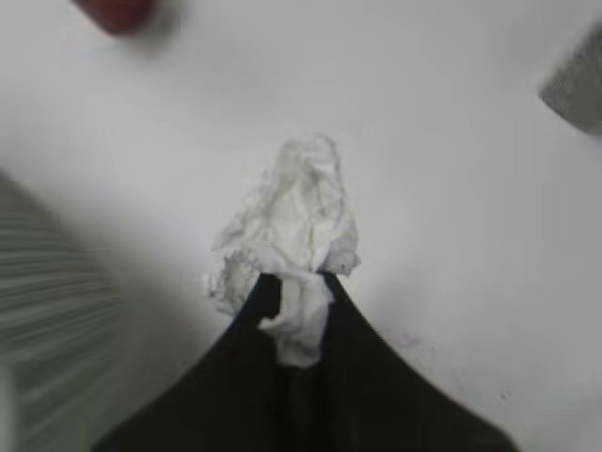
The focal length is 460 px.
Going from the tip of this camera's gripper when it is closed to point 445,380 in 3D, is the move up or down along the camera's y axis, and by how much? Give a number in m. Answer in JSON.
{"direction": "down", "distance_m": 0.071}

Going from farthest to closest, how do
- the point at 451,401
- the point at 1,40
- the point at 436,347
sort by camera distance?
the point at 1,40 > the point at 436,347 > the point at 451,401

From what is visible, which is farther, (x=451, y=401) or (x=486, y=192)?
(x=486, y=192)

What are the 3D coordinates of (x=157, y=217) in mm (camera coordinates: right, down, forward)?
(-90, 6, 285)

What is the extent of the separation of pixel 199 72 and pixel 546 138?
0.686 feet

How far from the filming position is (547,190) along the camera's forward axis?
0.865ft

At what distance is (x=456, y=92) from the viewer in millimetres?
272

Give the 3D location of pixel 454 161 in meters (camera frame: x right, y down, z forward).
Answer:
(0.089, -0.028, 0.270)

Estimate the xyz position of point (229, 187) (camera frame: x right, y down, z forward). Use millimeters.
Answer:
(-45, -13, 282)

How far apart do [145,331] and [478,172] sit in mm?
218

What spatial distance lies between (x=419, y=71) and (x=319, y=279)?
20.3cm

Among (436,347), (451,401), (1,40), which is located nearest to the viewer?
(451,401)

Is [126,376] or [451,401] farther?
[126,376]

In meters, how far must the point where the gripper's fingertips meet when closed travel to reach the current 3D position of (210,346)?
0.172

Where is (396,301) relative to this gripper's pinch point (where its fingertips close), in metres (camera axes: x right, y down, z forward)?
(0.055, 0.028, 0.146)

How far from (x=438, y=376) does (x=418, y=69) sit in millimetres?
177

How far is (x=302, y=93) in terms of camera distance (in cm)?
28.1

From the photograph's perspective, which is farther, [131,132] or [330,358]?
[131,132]

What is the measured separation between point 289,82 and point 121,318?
176mm

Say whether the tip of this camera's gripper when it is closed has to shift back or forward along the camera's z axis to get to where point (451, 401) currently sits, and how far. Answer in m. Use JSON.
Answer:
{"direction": "back", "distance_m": 0.055}

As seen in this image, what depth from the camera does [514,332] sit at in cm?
25.9

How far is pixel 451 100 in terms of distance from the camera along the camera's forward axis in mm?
272

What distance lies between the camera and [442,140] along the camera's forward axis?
27.1 cm

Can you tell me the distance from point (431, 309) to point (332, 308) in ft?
0.609

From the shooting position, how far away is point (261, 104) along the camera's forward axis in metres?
0.283

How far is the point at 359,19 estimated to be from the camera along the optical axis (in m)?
0.280

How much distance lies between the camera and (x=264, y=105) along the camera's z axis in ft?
0.929
